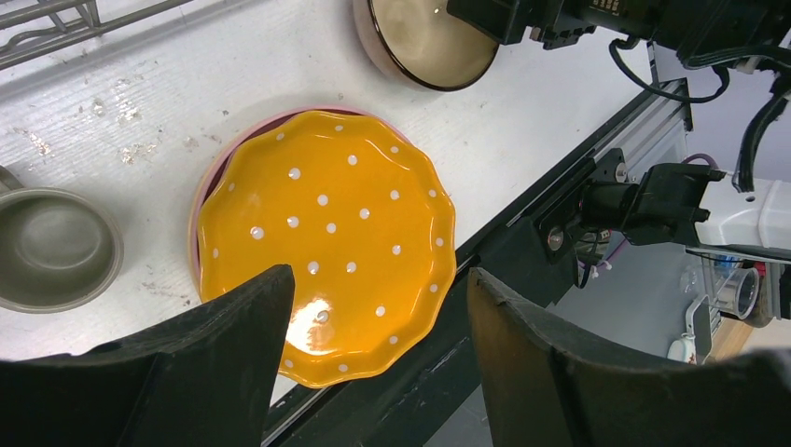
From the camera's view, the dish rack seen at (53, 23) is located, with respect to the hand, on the left.
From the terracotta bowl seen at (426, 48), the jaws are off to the left as seen in the photo.
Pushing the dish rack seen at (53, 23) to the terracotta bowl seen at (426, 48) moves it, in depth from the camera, farther
